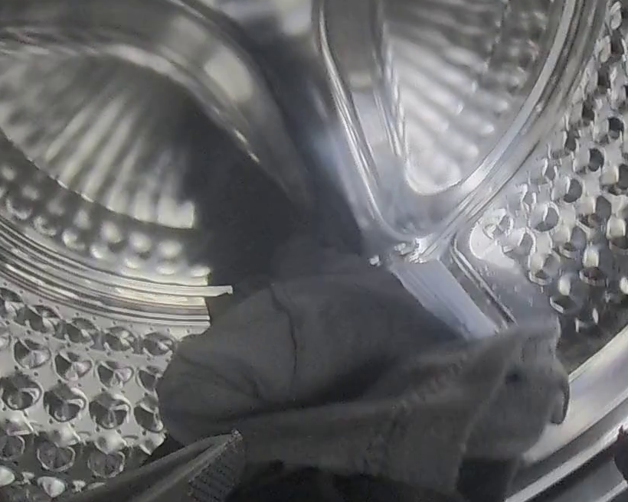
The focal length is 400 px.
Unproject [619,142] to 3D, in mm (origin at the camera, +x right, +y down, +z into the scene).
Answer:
(204, -75, 212)

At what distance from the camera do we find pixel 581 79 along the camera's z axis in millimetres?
248

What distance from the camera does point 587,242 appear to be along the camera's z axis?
8.95 inches

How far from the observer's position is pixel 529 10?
25.6 cm

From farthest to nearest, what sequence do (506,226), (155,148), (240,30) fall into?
(506,226) > (155,148) > (240,30)

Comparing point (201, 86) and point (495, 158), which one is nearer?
point (201, 86)

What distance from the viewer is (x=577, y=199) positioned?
0.24 m

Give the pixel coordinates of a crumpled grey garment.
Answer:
(360, 373)

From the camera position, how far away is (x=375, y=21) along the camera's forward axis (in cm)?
20.9

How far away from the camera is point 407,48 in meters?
0.23

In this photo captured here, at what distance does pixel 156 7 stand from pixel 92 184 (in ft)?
0.39

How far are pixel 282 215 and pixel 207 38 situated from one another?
128 mm

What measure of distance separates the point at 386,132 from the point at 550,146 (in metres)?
0.14

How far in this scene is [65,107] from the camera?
0.23m

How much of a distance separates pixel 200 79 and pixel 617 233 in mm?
275

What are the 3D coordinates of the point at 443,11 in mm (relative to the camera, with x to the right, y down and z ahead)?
(80, -163, 231)

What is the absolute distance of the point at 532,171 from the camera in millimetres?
286

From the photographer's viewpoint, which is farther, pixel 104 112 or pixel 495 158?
pixel 495 158
